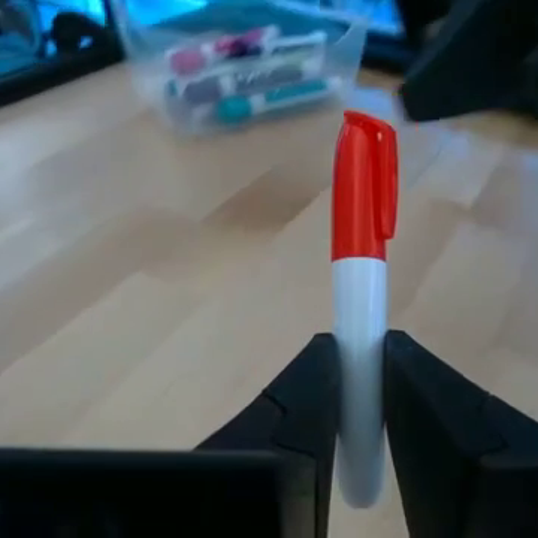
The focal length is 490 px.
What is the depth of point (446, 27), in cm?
14.6
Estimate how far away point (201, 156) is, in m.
0.370
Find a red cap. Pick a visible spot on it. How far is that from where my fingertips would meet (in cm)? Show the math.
Where the fingertips would meet: at (345, 358), depth ~ 11.0 cm
Red cap: at (366, 151), depth ~ 11.1 cm
Forward = object depth - fingertip depth = 11.1 - 11.0 = 0.1 cm
Right of the fingertips ~ 0.5 cm
Down from the fingertips ~ -4.7 cm
Distance = sqrt(forward**2 + right**2 + down**2) = sqrt(0.1**2 + 0.5**2 + (-4.7)**2) = 4.7 cm
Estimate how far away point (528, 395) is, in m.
0.225
